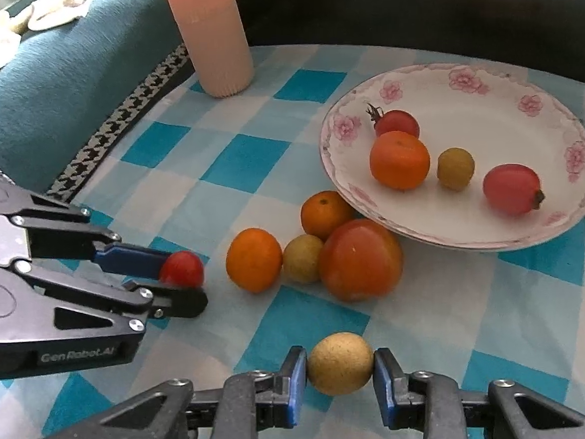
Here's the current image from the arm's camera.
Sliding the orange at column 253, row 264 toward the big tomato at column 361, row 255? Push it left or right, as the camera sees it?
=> right
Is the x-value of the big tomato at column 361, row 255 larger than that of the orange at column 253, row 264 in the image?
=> yes
